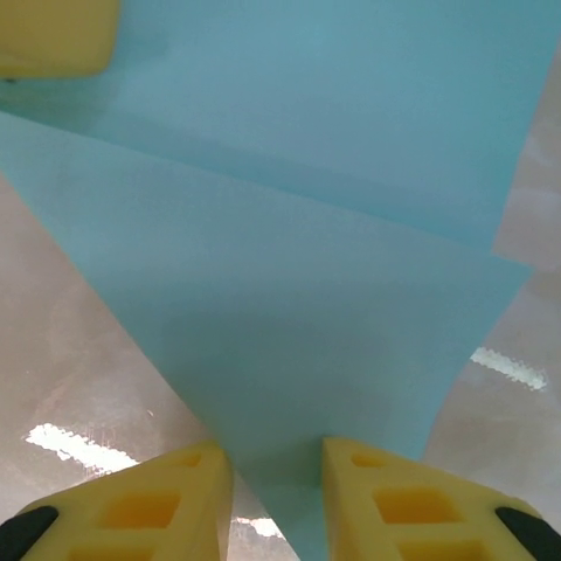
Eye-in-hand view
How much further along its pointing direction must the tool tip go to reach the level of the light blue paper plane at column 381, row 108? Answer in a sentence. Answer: Measured along the approach axis, the fingertips are short of the light blue paper plane at column 381, row 108 by 3.0 cm.
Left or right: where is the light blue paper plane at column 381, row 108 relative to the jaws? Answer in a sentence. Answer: Horizontally, the light blue paper plane at column 381, row 108 is offset from the gripper to the right.
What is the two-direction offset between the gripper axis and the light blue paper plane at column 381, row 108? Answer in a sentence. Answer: The alignment correction needed for the light blue paper plane at column 381, row 108 in the gripper frame is 2.1 cm to the right and 6.4 cm up.
